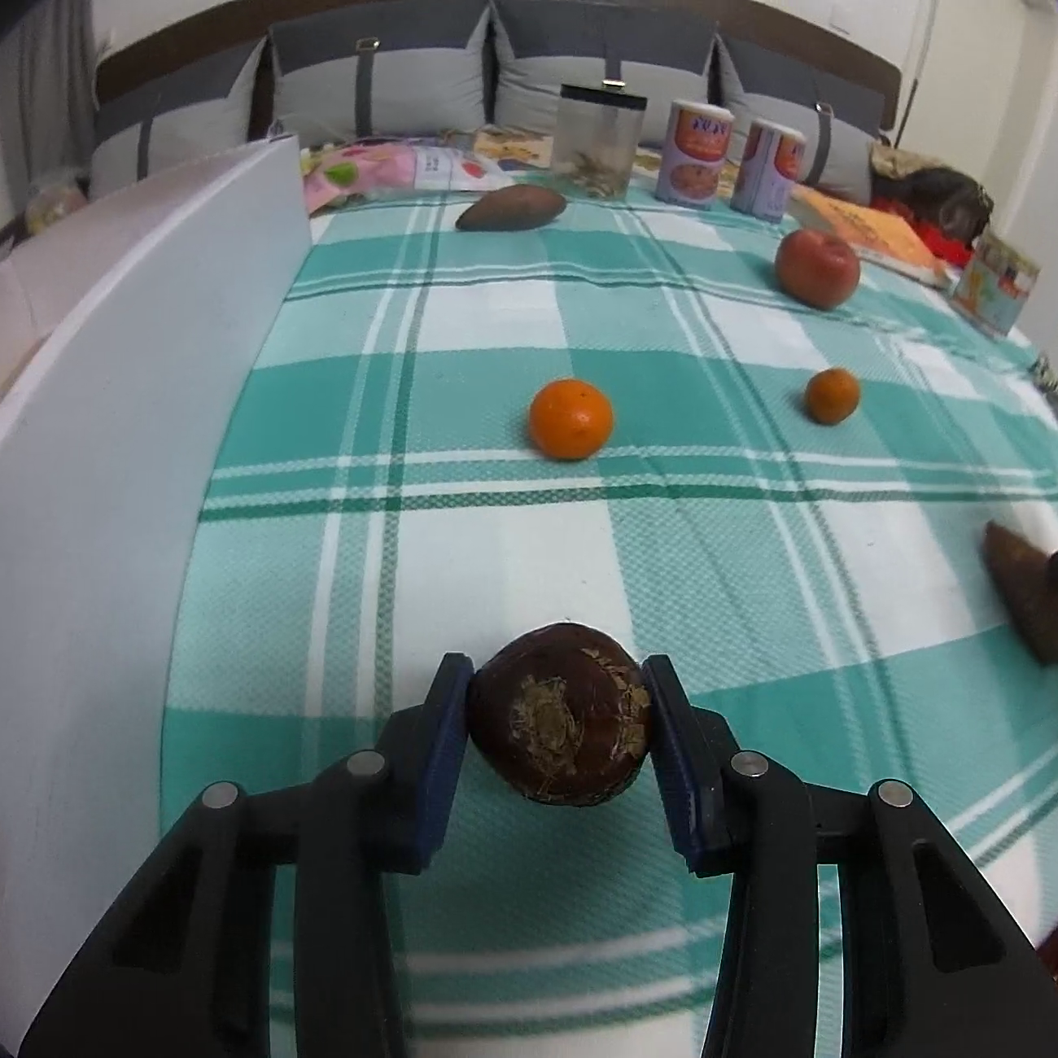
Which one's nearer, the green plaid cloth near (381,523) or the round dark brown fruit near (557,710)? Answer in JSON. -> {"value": "round dark brown fruit"}
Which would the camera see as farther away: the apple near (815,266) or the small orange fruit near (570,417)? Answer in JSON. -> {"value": "apple"}
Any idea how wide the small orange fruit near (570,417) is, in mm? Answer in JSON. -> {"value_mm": 33}
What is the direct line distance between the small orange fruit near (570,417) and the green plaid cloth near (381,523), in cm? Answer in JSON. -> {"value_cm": 8.0}
